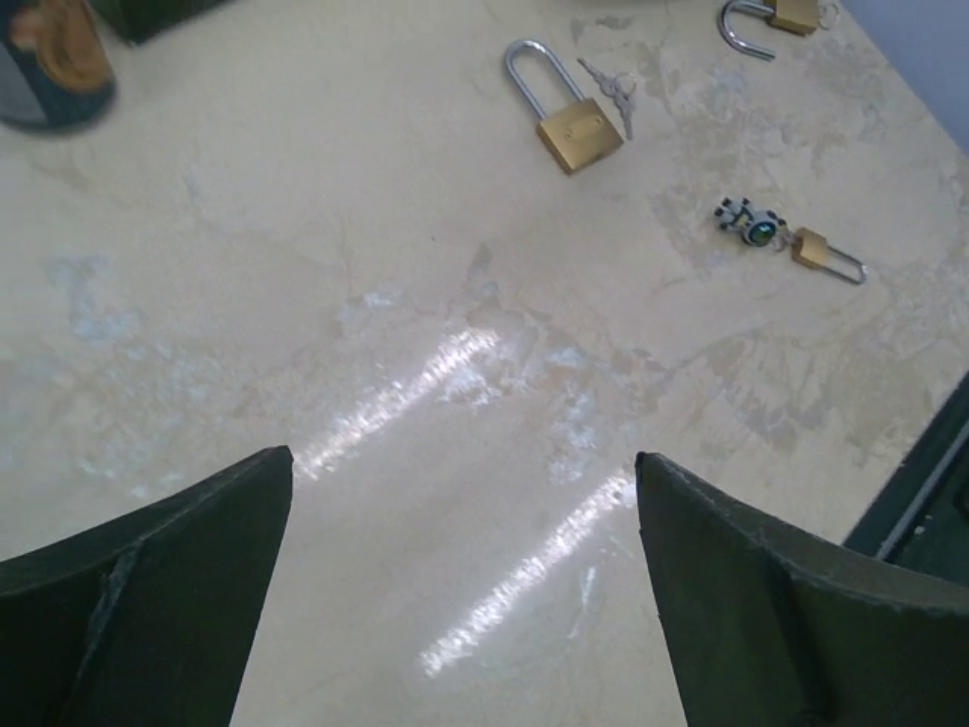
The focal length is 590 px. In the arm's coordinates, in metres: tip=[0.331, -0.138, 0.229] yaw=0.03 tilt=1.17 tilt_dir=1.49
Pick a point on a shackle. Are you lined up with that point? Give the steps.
Shackle: pixel (526, 44)
Where the gripper would land if it went straight down: (382, 521)
Offset right in the picture ≈ 0.090 m
Offset up in the picture ≈ 0.372 m
Picture right, in the arm's axes = (cos(yaw), sin(yaw)) = (cos(0.03), sin(0.03)) = (1.000, 0.030)
Picture up, in the arm's axes = (-sin(yaw), cos(yaw)) = (-0.030, 1.000)
Move = offset right * picture right + offset up * picture up = 0.090 * (1.000, 0.030) + 0.372 * (-0.030, 1.000) = (0.079, 0.375) m
Goal = tip + move = (0.331, -0.138) + (0.079, 0.375) = (0.410, 0.237) m
Length of the move = sqrt(0.079^2 + 0.375^2) = 0.383 m
Lined up (within 0.02 m)? 0.383 >= 0.02, so no
